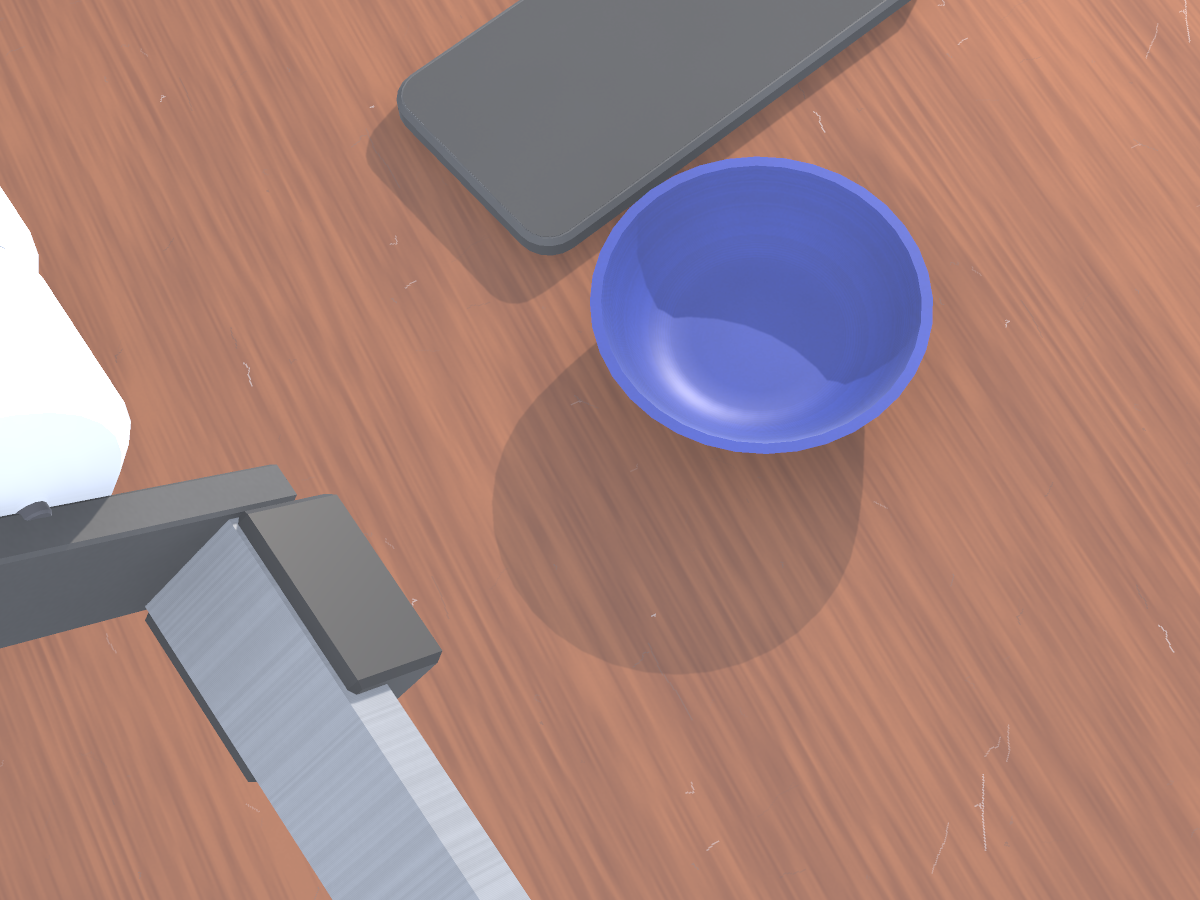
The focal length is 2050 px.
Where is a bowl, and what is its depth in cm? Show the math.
Location: (761, 305)
Opposite edges: (590, 305), (932, 305)
Size in pixels = 932 - 590 = 342 px
Physical size: about 9.1 cm
Distance from the camera = focal length * physical size / size in pixels = 2050 * 9.1 / 342 = 54.5 cm
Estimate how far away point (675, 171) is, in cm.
58.7
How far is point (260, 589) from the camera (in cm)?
26.0
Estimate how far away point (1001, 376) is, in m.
0.558
